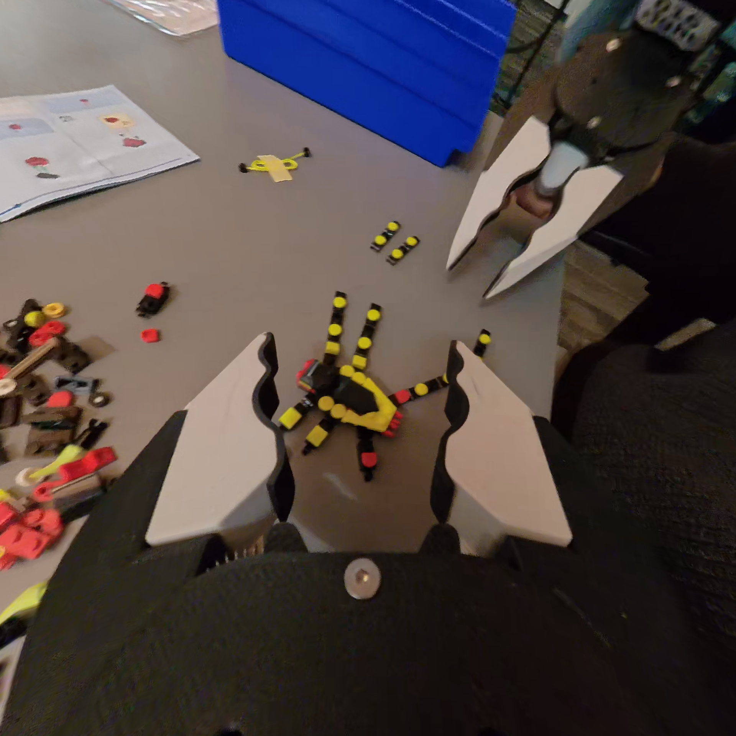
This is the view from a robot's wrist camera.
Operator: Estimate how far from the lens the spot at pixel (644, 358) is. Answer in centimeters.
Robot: 24.2 centimeters
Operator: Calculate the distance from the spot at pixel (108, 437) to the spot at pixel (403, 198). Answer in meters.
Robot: 0.304 meters
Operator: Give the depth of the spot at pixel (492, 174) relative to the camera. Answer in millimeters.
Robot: 206 millimeters
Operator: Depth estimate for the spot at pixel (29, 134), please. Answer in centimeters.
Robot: 21.2 centimeters
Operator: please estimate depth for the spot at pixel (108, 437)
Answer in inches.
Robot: 5.9 inches
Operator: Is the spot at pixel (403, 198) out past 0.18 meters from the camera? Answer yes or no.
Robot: Yes
